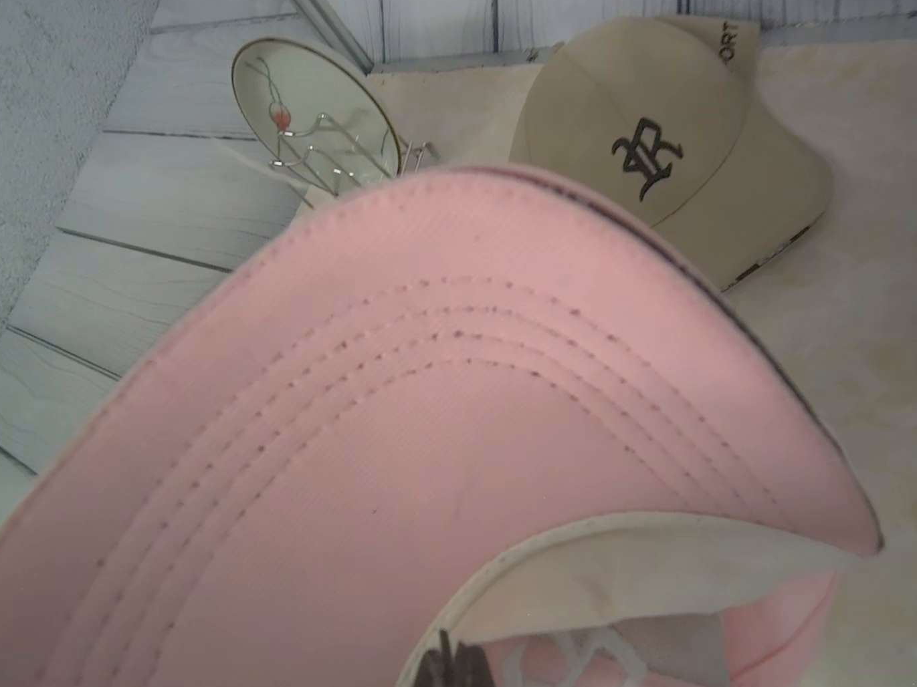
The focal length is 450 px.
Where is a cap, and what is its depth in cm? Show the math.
Position in the image: (647, 117)
Edges: (561, 48), (825, 208)
Apparent span = sqrt((825 - 561)**2 + (208 - 48)**2) = 309 px
Real span ~ 20.6 cm
Distance from the camera = focal length * real span / apparent span = 450 * 20.6 / 309 = 30.0 cm
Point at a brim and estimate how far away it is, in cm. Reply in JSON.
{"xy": [763, 198], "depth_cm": 30.4}
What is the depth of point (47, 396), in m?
0.59
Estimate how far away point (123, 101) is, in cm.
55.2
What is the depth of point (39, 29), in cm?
48.5
